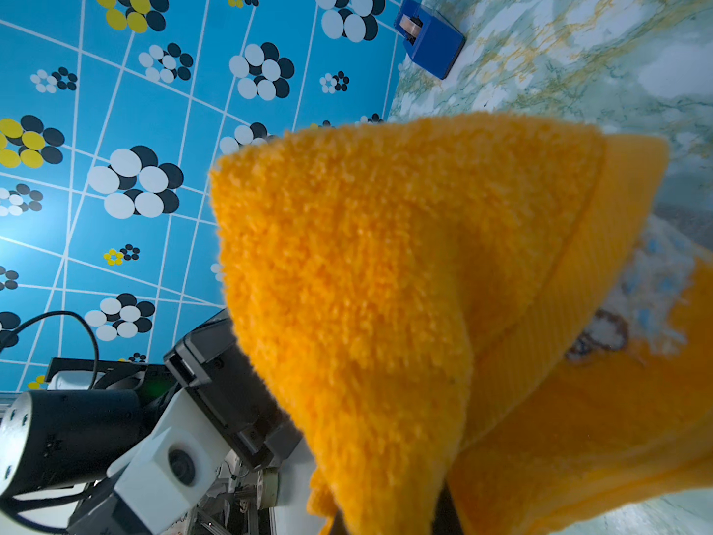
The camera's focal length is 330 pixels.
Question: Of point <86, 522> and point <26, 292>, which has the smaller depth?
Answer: point <86, 522>

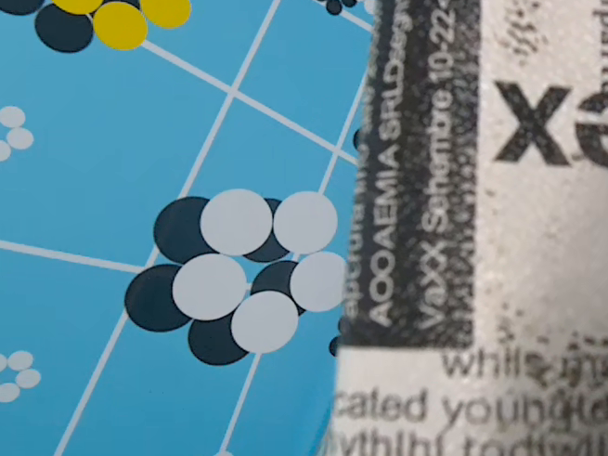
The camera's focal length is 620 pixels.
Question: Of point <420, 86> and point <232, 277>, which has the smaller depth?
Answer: point <420, 86>

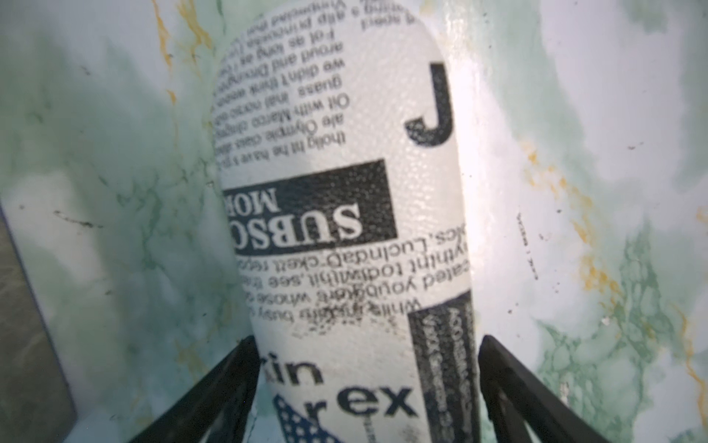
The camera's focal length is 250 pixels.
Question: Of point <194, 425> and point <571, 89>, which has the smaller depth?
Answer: point <194, 425>

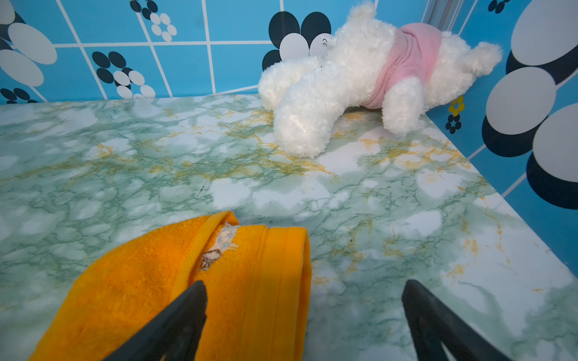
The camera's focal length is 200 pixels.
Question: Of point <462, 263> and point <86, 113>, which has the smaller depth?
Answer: point <462, 263>

